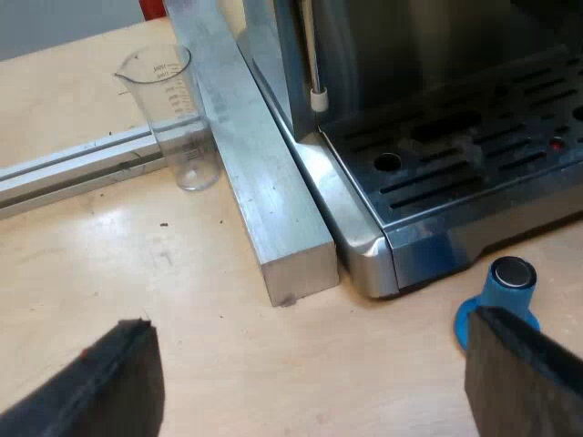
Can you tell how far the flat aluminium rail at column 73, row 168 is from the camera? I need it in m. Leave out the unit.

0.47

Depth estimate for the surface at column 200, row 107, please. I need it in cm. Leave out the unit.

43

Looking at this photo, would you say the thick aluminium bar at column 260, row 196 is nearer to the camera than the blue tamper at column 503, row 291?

no

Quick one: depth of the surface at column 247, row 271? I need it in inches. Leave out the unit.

16

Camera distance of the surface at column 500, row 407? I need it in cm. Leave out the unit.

10

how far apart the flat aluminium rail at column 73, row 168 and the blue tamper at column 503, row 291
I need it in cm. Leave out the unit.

36

